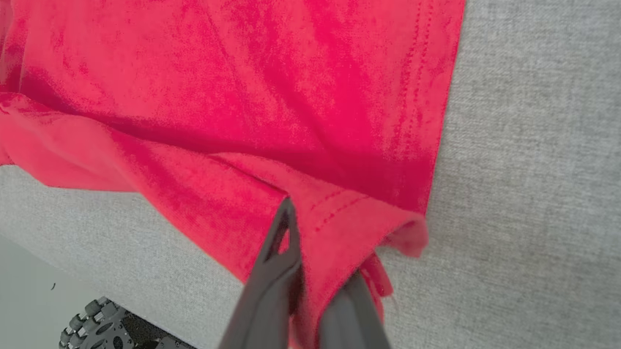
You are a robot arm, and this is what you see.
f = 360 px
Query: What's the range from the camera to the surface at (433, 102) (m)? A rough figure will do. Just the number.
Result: 0.14
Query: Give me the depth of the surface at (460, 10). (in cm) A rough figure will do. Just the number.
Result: 14
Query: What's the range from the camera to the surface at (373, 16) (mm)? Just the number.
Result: 152
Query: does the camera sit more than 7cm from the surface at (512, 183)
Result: Yes.
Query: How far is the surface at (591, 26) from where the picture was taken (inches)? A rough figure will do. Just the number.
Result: 5
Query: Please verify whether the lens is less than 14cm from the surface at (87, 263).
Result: No.
